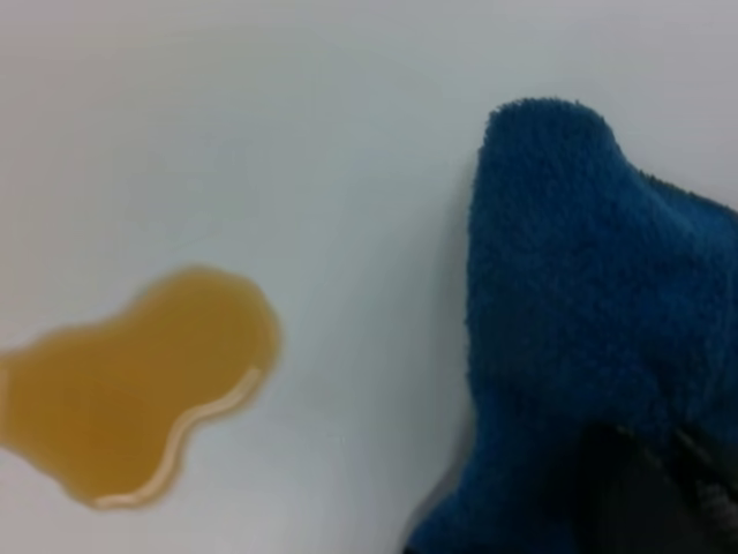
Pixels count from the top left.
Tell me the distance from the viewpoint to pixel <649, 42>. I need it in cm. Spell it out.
eighteen centimetres
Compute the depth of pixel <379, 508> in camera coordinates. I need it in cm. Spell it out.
fifteen centimetres
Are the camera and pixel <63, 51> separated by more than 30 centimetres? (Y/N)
N
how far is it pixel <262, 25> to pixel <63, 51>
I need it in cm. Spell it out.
five centimetres
